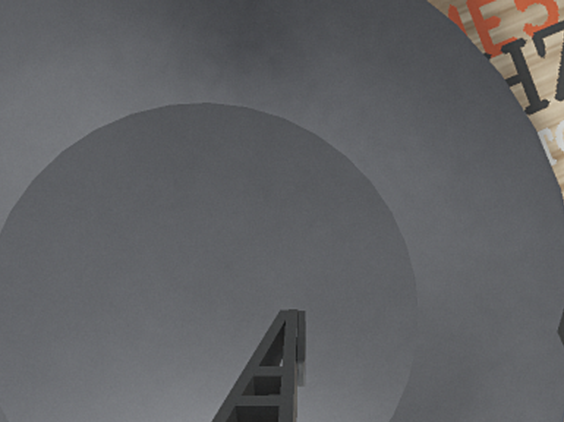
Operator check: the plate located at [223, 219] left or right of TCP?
left

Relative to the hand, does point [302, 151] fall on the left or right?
left

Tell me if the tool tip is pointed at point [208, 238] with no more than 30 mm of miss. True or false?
False

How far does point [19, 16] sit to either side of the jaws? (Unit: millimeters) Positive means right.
-125

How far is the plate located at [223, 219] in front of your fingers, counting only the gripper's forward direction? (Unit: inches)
2.6

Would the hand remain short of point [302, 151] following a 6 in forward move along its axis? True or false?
False

